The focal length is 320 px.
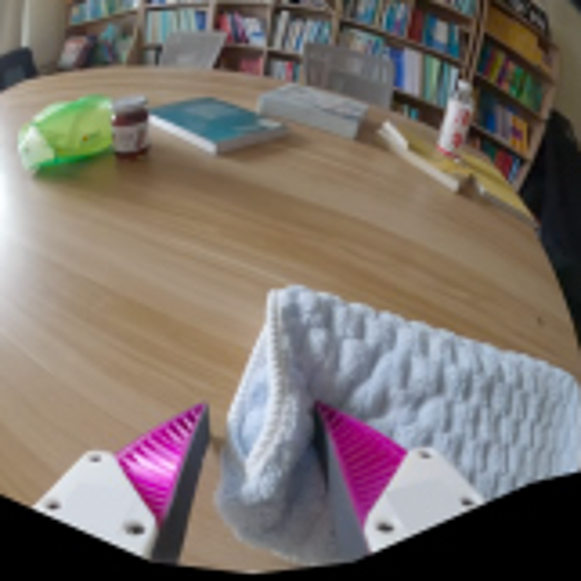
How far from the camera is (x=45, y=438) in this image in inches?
5.55

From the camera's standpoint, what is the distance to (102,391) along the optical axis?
0.18m

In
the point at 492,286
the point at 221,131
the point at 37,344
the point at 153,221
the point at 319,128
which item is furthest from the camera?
the point at 319,128

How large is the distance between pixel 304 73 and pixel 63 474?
1460 millimetres

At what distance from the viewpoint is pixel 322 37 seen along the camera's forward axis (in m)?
1.39

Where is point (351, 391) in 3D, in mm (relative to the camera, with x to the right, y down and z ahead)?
(39, 61, 184)

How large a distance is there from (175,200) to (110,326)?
0.18m

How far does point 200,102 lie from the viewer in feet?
1.76

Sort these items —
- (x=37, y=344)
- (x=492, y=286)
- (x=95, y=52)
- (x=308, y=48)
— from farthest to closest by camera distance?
(x=95, y=52) → (x=308, y=48) → (x=492, y=286) → (x=37, y=344)

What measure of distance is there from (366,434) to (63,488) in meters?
0.12

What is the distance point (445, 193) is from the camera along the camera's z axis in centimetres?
49.9

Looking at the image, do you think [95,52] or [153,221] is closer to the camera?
[153,221]

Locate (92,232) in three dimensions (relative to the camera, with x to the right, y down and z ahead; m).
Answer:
(-0.200, -0.060, 0.272)

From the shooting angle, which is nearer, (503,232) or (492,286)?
(492,286)

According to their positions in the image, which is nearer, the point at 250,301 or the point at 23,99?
the point at 250,301

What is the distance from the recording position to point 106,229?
0.28m

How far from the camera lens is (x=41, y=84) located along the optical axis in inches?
33.26

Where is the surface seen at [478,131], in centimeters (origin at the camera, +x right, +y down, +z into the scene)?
(119.7, -95.9, 149.6)

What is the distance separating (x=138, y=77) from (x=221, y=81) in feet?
1.03

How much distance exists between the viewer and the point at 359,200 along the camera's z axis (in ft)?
1.32

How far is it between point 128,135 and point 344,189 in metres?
0.30

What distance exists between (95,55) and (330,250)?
279.3 centimetres

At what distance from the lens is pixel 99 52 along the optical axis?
161.4 cm
